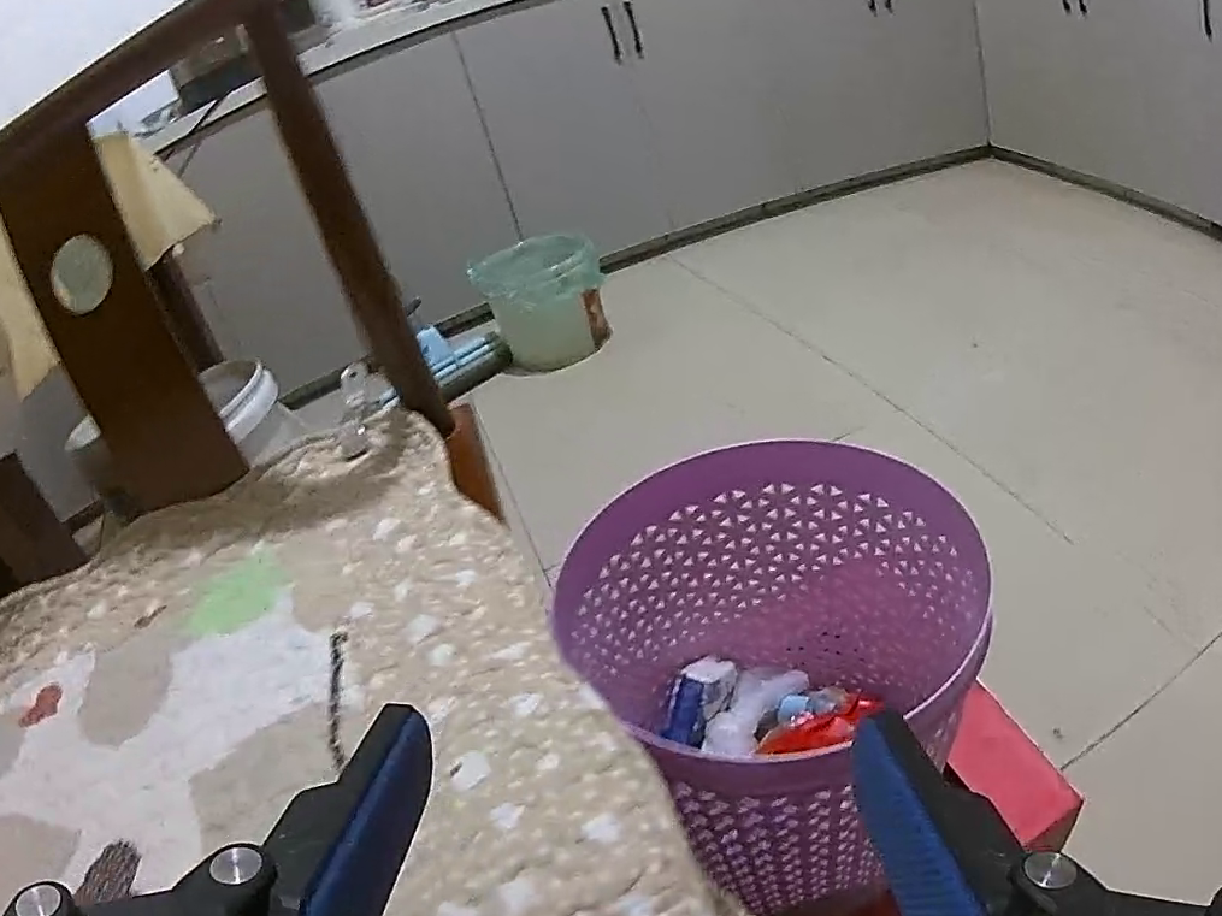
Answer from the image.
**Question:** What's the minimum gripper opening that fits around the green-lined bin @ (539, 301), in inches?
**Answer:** It's about 9.4 in across.

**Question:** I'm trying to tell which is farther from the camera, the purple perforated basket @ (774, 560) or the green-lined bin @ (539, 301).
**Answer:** The green-lined bin is further away.

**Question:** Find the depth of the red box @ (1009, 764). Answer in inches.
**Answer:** About 18.6 in from the camera.

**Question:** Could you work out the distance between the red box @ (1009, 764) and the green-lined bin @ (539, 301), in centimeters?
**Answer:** ~115.6 cm

